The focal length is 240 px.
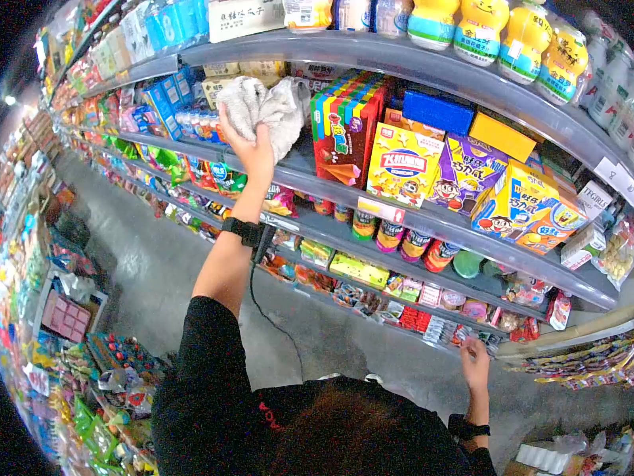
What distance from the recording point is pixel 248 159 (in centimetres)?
35.3

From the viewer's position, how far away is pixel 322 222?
0.725 m

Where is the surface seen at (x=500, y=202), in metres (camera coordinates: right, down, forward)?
(0.295, -0.058, 0.312)

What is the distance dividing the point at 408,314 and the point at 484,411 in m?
0.733

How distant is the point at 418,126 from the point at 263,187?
0.886 feet

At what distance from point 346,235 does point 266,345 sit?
37.75 inches

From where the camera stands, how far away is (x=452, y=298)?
82.3 centimetres

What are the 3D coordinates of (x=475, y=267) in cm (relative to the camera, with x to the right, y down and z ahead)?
(44.4, 8.5, 58.1)

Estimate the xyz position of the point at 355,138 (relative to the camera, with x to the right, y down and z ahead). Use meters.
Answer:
(0.058, -0.155, 0.357)

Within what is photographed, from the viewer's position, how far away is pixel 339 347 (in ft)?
3.945

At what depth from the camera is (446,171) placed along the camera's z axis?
357 mm

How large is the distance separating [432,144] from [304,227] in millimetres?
483

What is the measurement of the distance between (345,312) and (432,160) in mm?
969

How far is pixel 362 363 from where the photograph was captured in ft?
3.783

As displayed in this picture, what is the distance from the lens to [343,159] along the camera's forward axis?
411 mm

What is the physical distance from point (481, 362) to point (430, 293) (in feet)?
1.707

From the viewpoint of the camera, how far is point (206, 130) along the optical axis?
54.9cm

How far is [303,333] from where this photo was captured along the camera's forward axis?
1.275m
